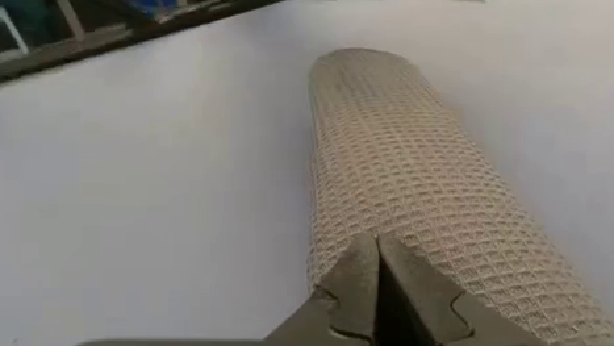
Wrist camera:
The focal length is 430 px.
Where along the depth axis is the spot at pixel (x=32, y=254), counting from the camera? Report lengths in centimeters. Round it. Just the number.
19
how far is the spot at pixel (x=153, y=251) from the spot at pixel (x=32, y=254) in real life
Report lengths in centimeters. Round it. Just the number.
6
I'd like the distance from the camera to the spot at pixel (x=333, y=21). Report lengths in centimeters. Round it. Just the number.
35
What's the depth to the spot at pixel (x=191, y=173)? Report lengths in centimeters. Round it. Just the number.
21
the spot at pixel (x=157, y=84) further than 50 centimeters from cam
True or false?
False
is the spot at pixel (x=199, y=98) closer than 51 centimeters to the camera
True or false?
True
